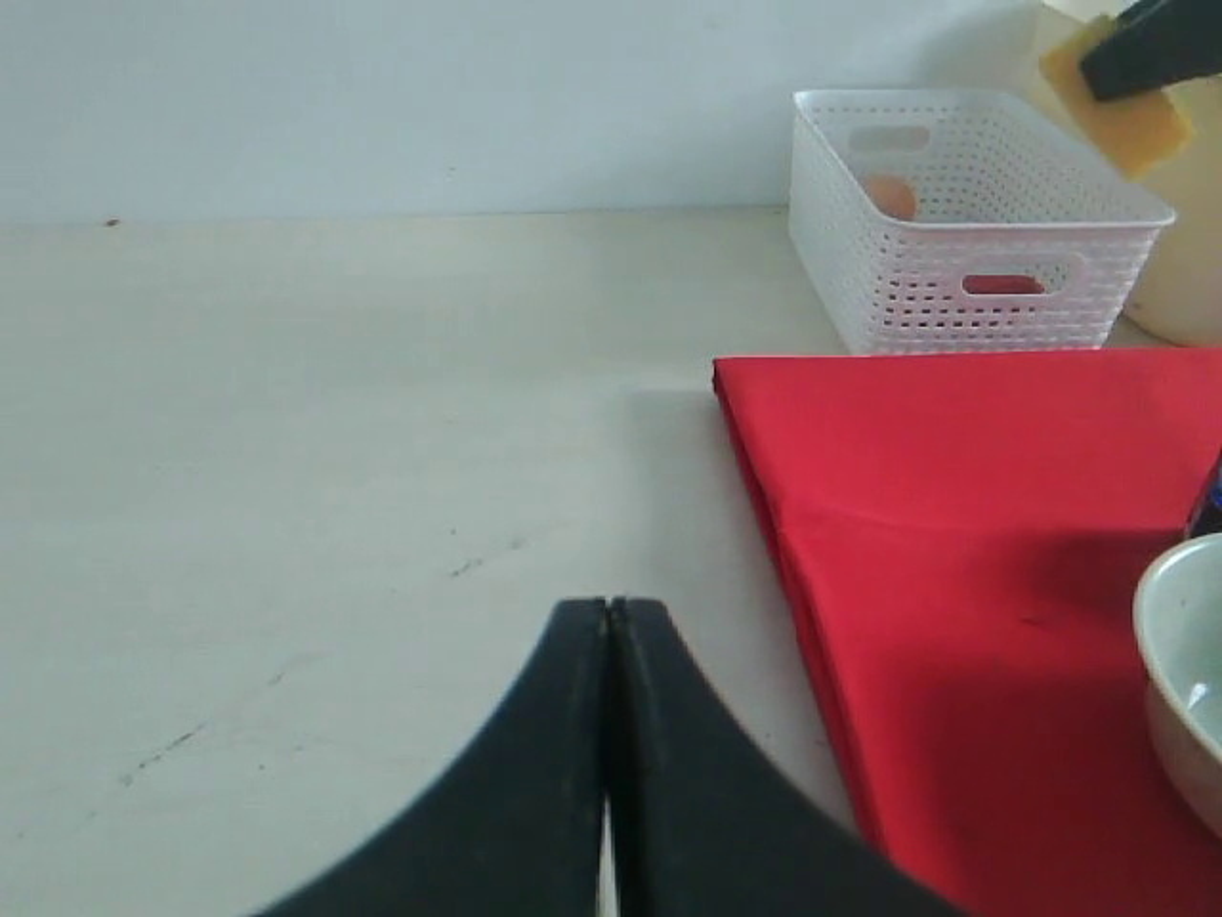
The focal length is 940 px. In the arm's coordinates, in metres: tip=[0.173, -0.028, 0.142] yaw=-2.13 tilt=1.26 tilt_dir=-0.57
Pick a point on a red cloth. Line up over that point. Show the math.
Red cloth: pixel (965, 511)
Where the gripper would land: below the picture
Offset right in the picture: about 0.149 m
Offset up in the picture: about 0.209 m
Picture right, in the arm's axes = (cos(yaw), sin(yaw)) = (cos(-2.13), sin(-2.13)) = (-0.531, -0.848)
Picture up, in the arm's axes = (-sin(yaw), cos(yaw)) = (0.848, -0.531)
Move = offset right * picture right + offset up * picture up = 0.149 * (-0.531, -0.848) + 0.209 * (0.848, -0.531) = (0.098, -0.237) m
Target = tip + move = (0.173, -0.028) + (0.098, -0.237) = (0.271, -0.265) m
Length of the move = sqrt(0.098^2 + (-0.237)^2) = 0.256 m
Lined up to begin with (within 0.02 m)? 0.256 >= 0.02, so no
